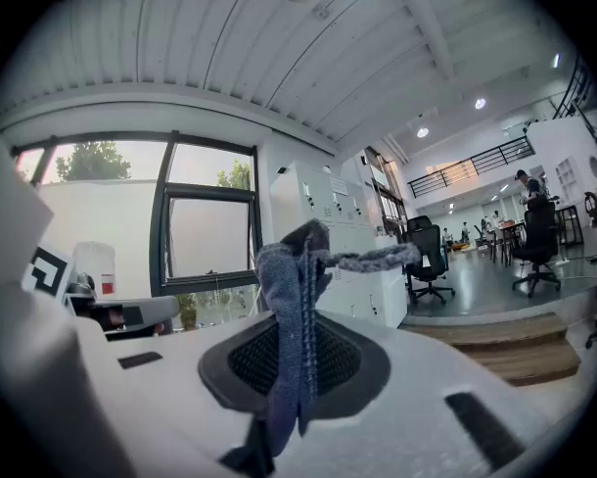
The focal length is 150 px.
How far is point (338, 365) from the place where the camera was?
0.216 ft

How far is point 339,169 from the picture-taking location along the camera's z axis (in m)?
2.181

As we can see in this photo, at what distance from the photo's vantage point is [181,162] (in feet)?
3.939

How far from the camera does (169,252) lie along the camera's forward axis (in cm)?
107.6

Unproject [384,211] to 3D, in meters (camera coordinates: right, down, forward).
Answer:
(2.412, -0.781, 3.788)

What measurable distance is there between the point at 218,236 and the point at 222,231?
0.064 meters

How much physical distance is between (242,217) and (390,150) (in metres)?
6.492

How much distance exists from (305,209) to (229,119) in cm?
135.0

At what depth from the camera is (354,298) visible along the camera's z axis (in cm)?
104.6

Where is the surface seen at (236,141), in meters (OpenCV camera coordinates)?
(-0.746, -1.172, 1.505)

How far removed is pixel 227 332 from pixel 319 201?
3.404 ft

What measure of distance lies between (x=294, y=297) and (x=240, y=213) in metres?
1.599

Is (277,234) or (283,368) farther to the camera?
(277,234)

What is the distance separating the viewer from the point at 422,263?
167.3 centimetres

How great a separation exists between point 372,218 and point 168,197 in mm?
2014

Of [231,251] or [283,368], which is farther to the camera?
[231,251]

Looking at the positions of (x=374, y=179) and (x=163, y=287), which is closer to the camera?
(x=163, y=287)

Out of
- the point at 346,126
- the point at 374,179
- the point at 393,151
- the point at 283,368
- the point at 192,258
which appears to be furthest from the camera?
the point at 393,151

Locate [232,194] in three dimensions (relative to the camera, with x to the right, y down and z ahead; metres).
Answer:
(-0.668, -0.451, 1.385)

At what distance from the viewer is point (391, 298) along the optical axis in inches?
50.62

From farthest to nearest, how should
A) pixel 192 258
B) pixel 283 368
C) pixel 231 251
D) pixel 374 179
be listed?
pixel 374 179 > pixel 231 251 > pixel 192 258 > pixel 283 368

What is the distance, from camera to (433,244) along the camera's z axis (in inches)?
61.23

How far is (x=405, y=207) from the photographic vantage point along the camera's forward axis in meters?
5.330
